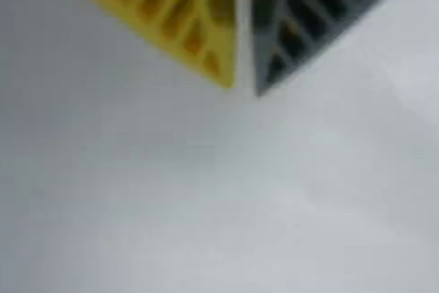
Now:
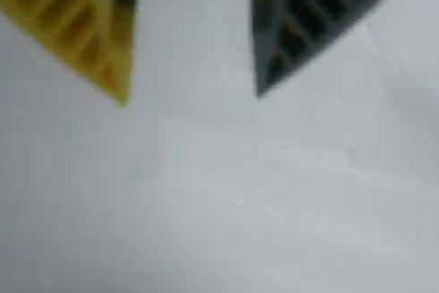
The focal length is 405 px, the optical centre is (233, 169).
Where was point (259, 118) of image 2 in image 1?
[293, 112]
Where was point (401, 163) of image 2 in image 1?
out of view
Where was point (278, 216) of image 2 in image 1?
[310, 226]
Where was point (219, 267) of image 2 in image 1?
[232, 286]
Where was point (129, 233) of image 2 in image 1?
[130, 232]
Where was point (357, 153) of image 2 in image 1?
[405, 157]
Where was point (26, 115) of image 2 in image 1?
[46, 93]
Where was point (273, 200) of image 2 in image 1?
[305, 205]
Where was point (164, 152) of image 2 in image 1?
[185, 141]
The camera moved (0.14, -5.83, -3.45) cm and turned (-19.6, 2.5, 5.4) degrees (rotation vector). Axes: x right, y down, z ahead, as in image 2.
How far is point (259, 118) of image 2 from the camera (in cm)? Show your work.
In image 1: (293, 112)
Lens distortion: small
Corrected for the turn = (293, 112) rotated by (19.6, -2.5, -5.4) degrees = (268, -47)
Parallax in y = -47 - 118 = -165 px
Pixels from centre = -47 - 169 = -216 px
Depth = (focal length * move down - pixels from centre * move ahead) / parallax = (405 * (-5.83) - (-216) * (-3.45)) / (-165) = (-2361.15 - 745.2) / (-165) = -3106.35 / (-165) = 18.8 cm
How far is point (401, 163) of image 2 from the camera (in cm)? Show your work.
In image 1: out of view, so can't triangulate
Depth by eye ≈ 18.9 cm
